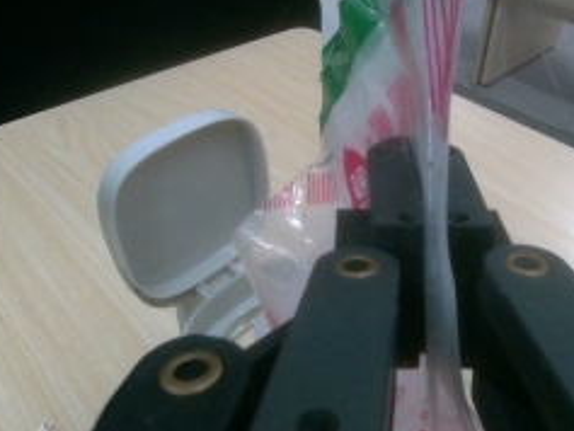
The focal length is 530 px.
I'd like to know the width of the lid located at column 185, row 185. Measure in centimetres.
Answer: approx. 7.5 centimetres
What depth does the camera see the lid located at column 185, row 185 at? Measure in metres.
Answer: approx. 0.214 metres
